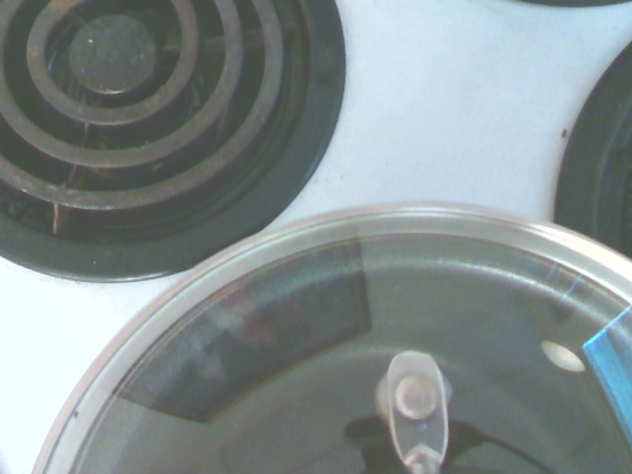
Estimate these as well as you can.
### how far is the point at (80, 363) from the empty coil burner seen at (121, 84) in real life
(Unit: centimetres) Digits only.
11.1

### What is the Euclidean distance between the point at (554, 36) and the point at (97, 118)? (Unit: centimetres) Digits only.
19.0

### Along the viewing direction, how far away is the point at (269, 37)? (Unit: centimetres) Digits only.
32.4

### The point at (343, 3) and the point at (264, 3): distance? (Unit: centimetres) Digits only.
3.6

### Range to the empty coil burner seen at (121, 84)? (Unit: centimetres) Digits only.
31.8

